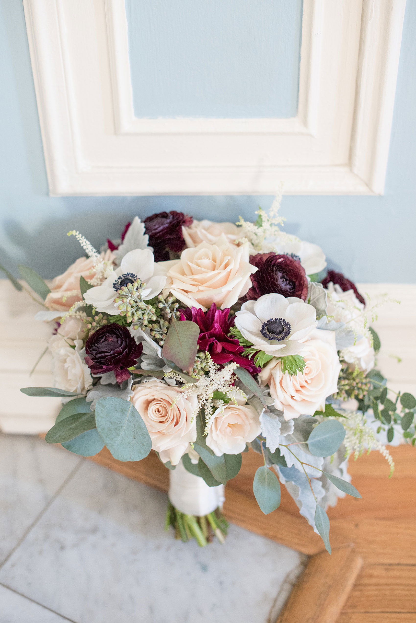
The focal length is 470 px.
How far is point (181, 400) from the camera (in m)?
0.408
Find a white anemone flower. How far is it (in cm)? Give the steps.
Pixel: (276, 323)
Endpoints: (235, 321), (316, 325)
Apparent size = √((316 - 235)² + (325 - 321)²) = 81 px
Actual size ≈ 7.2 cm
Depth = focal length × actual size / apparent size = 470 × 7.2 / 81 = 41.8 cm
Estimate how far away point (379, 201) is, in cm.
56.6
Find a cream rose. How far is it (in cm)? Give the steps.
Pixel: (210, 275)
Endpoints: (166, 286), (254, 266)
Apparent size = √((254 - 166)² + (286 - 266)²) = 90 px
Actual size ≈ 8.3 cm
Depth = focal length × actual size / apparent size = 470 × 8.3 / 90 = 43.3 cm
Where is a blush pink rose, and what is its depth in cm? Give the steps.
Pixel: (307, 382)
Endpoints: (279, 410), (334, 332)
Apparent size = √((334 - 279)² + (410 - 332)²) = 95 px
Actual size ≈ 8.6 cm
Depth = focal length × actual size / apparent size = 470 × 8.6 / 95 = 42.5 cm
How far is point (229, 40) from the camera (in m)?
0.495
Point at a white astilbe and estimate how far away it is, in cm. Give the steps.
Pixel: (210, 387)
Endpoints: (185, 397), (238, 366)
Apparent size = √((238 - 185)² + (397 - 366)²) = 61 px
Actual size ≈ 5.4 cm
Depth = focal length × actual size / apparent size = 470 × 5.4 / 61 = 41.6 cm
